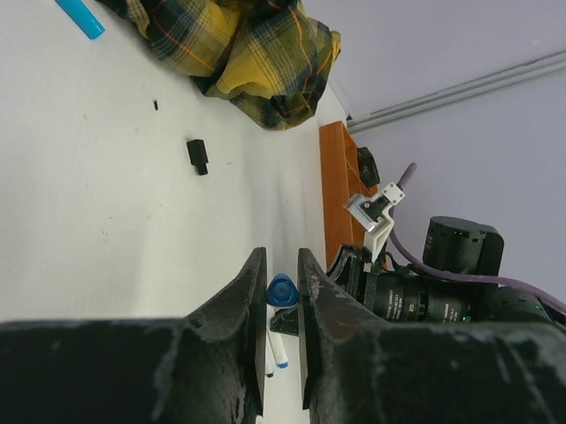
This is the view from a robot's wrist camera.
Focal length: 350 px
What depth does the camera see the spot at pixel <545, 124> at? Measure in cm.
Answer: Approximately 76.9 cm.
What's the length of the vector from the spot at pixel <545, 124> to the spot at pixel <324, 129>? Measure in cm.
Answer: Approximately 51.4 cm.
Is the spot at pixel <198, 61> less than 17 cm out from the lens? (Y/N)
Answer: N.
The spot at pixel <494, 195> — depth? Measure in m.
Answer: Approximately 0.773 m.
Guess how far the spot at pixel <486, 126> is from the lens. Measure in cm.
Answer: Approximately 82.6 cm.
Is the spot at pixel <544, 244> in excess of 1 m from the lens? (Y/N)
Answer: N.
